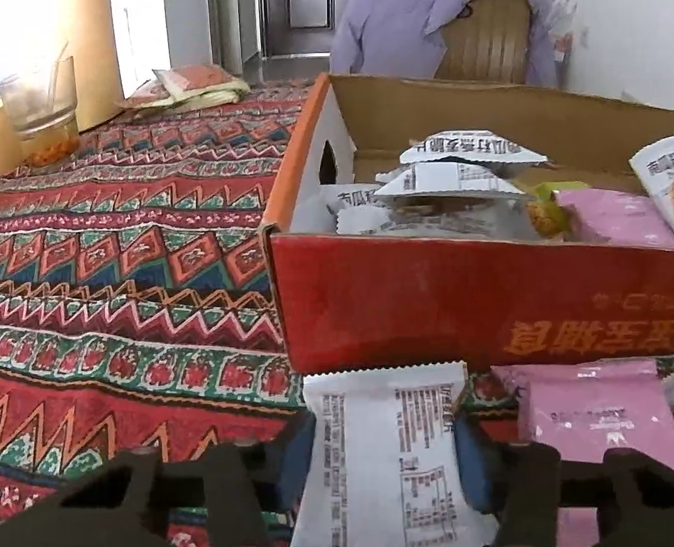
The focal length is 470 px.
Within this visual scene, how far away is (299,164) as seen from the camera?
0.202m

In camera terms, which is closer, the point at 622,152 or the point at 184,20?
the point at 622,152

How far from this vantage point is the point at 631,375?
16.0cm

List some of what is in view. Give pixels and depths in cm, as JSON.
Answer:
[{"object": "white printed snack packet", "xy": [390, 454], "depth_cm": 13.4}, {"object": "red cardboard box", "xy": [516, 303], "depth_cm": 16.2}]

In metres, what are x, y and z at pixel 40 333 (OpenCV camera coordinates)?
(-0.164, 0.029, 0.220)

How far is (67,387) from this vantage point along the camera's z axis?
192 mm

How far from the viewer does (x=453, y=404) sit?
5.70 inches

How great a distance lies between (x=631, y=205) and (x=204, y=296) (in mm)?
236

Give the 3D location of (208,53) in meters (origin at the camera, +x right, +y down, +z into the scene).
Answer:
(-0.943, -1.576, 3.049)

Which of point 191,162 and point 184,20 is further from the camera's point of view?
point 184,20

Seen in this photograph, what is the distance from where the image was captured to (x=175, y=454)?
166 millimetres

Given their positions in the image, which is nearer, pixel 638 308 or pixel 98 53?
pixel 638 308

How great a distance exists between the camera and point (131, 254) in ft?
0.901

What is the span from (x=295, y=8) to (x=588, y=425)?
15.683 feet

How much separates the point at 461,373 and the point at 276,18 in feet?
15.697

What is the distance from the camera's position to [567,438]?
137 millimetres

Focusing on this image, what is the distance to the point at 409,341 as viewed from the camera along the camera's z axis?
17.9 centimetres

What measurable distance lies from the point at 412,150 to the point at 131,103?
0.452 metres
